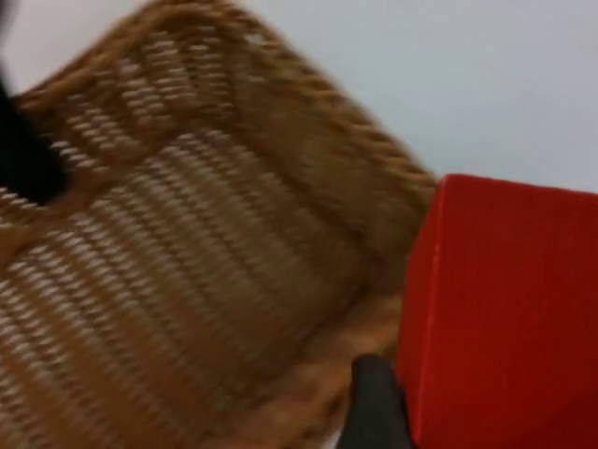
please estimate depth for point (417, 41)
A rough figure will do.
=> 18 in.
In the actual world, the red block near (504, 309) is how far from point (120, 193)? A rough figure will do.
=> 13 in.
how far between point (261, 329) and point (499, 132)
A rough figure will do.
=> 9 in.
